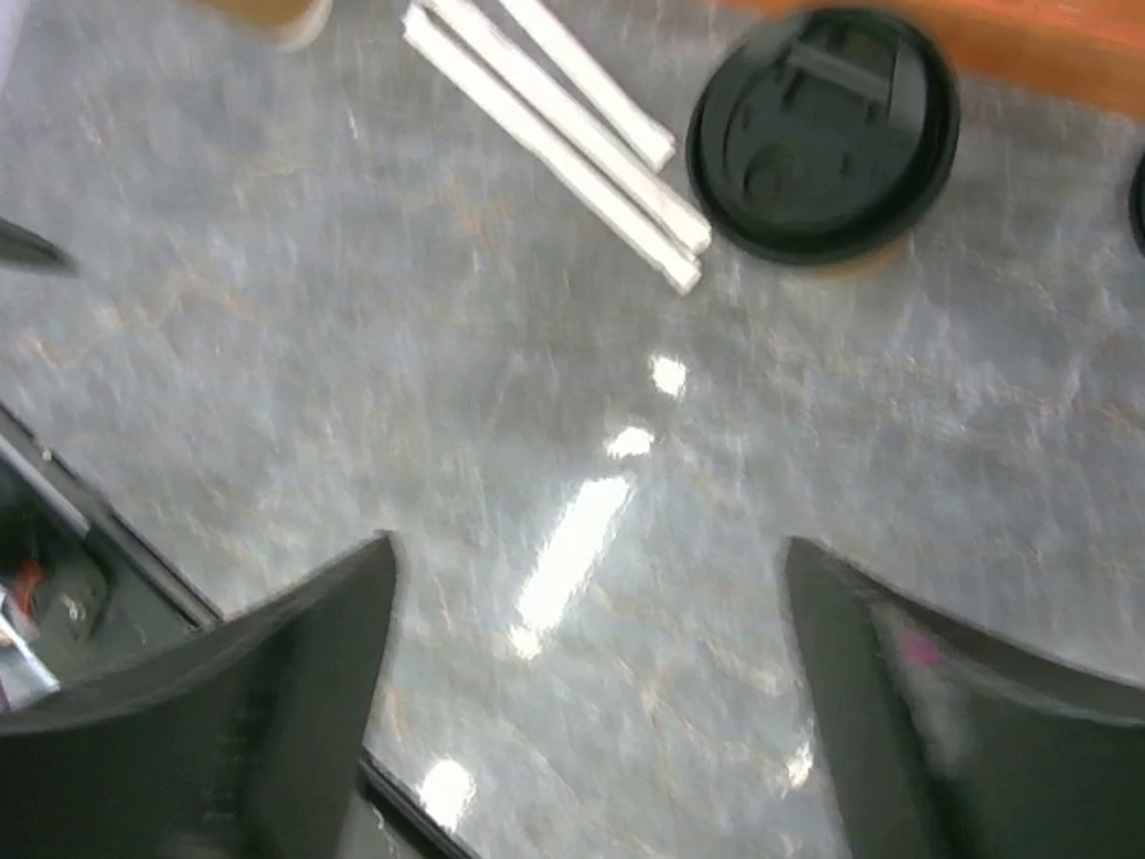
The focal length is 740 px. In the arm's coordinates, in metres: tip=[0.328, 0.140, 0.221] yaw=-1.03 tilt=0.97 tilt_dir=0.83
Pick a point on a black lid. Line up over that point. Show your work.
Black lid: pixel (822, 140)
Spot straight below the gripper: (763, 516)
Offset right in the image ≈ 0.038 m
Offset up in the image ≈ 0.124 m
Image right, in the arm's axes = (cos(yaw), sin(yaw)) = (cos(-1.03), sin(-1.03)) = (0.515, -0.857)
Image up, in the arm's axes = (-sin(yaw), cos(yaw)) = (0.857, 0.515)
Move = offset right × image right + offset up × image up = 0.038 × (0.515, -0.857) + 0.124 × (0.857, 0.515) = (0.126, 0.031) m
Target = tip + move = (0.328, 0.140) + (0.126, 0.031) = (0.454, 0.171) m
Length of the move = √(0.126² + 0.031²) = 0.130 m
Lined up to begin with (within 0.02 m)? 0.130 ≥ 0.02, so no
